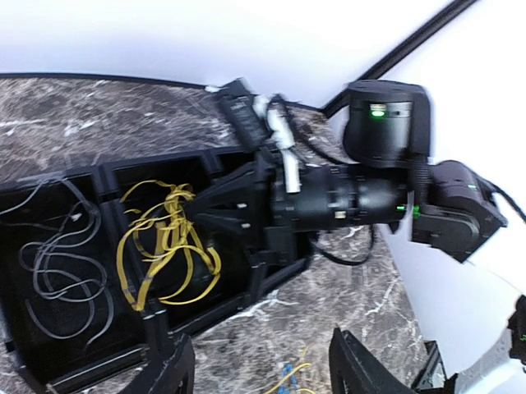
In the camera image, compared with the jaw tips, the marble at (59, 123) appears higher.
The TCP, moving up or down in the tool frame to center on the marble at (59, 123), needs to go 5.6 centimeters up.
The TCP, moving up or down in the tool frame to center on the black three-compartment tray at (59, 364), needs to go 12.8 centimeters down.
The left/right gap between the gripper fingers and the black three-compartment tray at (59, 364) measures 18.3 centimeters to the left.
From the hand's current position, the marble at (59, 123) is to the left.
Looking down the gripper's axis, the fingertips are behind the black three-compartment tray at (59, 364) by 4.2 centimeters.
